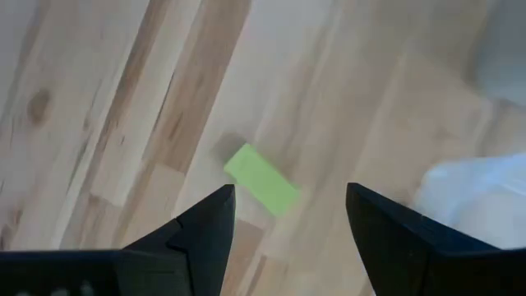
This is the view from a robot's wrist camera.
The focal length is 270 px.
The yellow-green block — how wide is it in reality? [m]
0.028
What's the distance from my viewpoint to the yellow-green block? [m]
0.221
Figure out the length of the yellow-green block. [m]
0.063
